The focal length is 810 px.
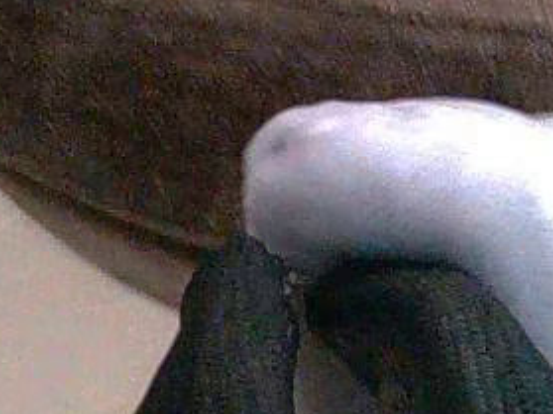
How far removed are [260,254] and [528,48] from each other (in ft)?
0.173

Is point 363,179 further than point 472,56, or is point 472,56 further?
point 472,56

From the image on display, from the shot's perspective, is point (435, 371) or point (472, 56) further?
point (472, 56)

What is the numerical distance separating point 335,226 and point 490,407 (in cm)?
3.0

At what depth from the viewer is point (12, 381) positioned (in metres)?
0.467

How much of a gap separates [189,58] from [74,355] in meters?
0.365

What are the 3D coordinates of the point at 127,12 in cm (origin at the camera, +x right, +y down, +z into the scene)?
(-2.6, -3.4, 14.1)

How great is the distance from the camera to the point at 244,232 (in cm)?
10.1

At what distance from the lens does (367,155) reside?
8.7cm

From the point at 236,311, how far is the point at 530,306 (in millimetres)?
31

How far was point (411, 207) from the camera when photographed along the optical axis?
0.086 metres

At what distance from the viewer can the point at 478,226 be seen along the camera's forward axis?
8.5cm

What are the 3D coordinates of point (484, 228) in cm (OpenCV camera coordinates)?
(2.2, 0.2, 8.5)

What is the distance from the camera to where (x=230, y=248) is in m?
0.096

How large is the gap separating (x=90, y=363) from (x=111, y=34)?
355 mm

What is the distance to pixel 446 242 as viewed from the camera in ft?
0.283

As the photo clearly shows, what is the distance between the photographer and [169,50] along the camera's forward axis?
143 millimetres

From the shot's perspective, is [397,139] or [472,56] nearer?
[397,139]

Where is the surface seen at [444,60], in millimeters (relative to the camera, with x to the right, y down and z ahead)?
(25, -22, 119)

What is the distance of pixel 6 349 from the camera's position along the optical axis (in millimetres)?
474

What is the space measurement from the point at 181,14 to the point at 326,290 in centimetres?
6.2
